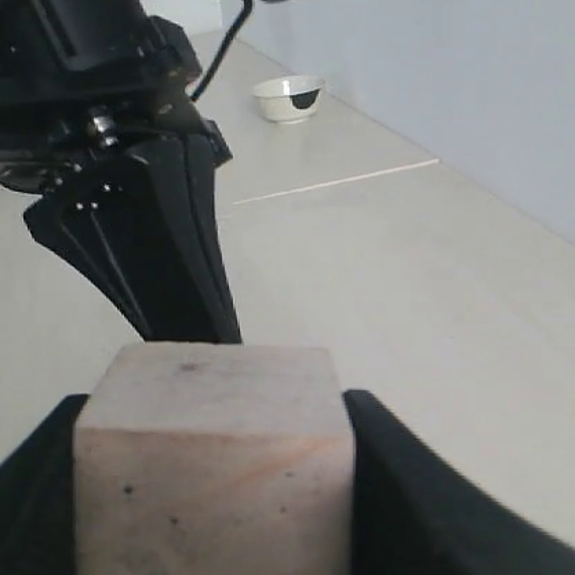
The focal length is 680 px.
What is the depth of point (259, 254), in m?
0.703
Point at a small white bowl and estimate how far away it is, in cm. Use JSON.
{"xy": [288, 95], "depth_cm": 107.8}
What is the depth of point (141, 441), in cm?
9.0
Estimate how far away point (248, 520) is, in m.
0.077
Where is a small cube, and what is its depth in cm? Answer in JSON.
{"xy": [208, 480], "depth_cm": 8.9}
